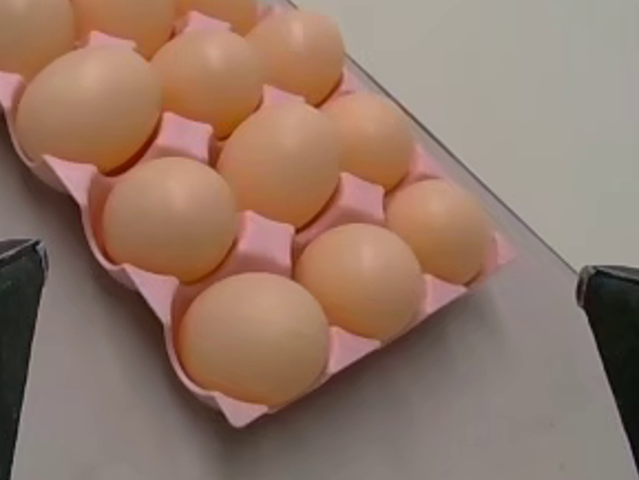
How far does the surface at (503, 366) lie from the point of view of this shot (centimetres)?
32.0

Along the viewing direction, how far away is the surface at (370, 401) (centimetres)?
28.9

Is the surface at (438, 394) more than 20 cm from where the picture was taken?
Yes.

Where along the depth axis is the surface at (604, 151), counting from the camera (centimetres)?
44.8

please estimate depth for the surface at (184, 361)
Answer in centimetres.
24.7

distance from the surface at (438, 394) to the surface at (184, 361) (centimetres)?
9.7

